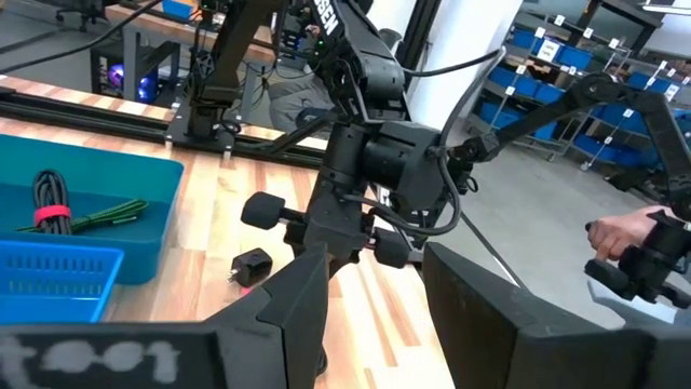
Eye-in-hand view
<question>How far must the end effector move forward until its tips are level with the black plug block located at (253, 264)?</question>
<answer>around 10.7 inches</answer>
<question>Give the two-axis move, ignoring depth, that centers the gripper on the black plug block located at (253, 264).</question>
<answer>4.9 inches to the left; 6.4 inches down</answer>
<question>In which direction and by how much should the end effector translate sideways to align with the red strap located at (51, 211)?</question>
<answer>13.3 inches to the left</answer>
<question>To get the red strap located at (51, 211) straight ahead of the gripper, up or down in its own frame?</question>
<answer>down</answer>
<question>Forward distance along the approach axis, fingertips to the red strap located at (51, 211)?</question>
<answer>around 10.0 inches</answer>
